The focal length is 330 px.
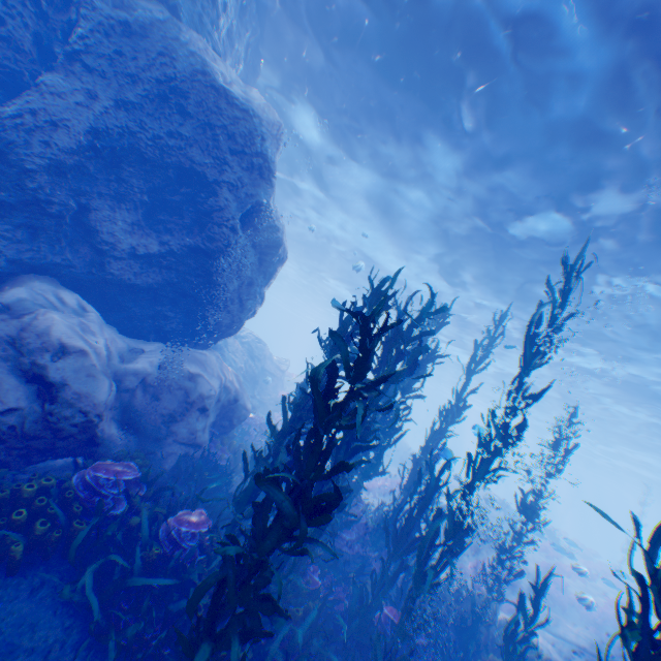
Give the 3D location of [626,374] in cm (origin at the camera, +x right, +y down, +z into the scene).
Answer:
(1621, 241, 1811)

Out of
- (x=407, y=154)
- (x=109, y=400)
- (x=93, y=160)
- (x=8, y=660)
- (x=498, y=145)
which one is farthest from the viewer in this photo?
(x=407, y=154)

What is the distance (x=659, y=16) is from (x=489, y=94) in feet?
10.6

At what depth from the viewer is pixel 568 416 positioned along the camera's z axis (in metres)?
8.37

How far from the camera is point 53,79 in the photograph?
653cm

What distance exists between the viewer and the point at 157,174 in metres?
7.92

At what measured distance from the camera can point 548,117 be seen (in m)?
8.15

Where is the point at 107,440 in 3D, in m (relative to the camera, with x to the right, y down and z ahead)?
(-4.39, 2.17, 6.51)

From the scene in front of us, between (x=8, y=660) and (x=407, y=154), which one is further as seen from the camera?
(x=407, y=154)

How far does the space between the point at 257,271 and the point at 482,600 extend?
10.0m

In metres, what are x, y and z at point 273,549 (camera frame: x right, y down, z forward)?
(-0.63, 2.40, 3.61)

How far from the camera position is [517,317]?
61.9 ft

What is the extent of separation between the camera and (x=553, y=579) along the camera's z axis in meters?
17.3

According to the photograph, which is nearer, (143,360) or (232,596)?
(232,596)

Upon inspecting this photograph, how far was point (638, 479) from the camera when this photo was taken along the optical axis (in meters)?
41.8

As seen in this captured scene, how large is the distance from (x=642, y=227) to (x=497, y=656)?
11.9 metres

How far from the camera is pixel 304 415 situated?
557 cm

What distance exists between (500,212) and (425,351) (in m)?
8.88

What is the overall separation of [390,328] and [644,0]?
24.8 feet

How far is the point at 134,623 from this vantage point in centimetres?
441

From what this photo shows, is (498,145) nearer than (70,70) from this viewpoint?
No

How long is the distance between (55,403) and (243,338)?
45.8 feet

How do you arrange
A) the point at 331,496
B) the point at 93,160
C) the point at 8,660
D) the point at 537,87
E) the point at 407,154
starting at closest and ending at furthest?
the point at 331,496
the point at 8,660
the point at 93,160
the point at 537,87
the point at 407,154
